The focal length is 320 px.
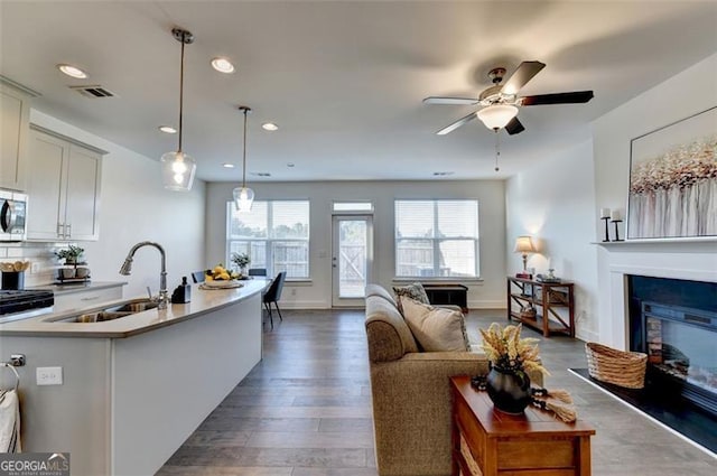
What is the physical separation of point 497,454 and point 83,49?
339 centimetres

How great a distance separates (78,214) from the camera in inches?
135

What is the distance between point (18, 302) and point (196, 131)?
2298mm

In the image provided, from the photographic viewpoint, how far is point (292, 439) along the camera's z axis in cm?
214

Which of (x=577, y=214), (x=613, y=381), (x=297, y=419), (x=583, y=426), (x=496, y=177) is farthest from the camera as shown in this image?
(x=496, y=177)

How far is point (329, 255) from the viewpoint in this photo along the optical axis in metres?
6.58

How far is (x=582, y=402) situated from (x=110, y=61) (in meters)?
4.49

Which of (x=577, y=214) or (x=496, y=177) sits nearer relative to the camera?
(x=577, y=214)

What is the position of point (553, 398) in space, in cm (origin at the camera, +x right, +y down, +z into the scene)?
(91, 75, 149)

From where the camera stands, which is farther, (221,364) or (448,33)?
(221,364)

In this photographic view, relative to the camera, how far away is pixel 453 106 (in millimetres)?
3090

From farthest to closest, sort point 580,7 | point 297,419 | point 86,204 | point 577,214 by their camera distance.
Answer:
point 577,214 > point 86,204 > point 297,419 > point 580,7

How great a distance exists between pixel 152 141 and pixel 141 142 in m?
0.17

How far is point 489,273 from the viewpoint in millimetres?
6469

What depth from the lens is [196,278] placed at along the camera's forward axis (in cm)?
525

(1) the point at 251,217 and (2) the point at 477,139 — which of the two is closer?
(2) the point at 477,139

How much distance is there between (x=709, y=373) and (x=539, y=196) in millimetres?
3342

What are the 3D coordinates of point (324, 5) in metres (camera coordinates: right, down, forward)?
(-0.19, -1.31, 1.79)

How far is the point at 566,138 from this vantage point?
4.04 m

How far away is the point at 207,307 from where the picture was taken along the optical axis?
210cm

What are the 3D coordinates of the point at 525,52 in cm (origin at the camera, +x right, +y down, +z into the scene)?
(116, -128, 220)

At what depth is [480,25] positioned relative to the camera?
1.94m

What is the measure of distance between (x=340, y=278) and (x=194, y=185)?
3391 mm
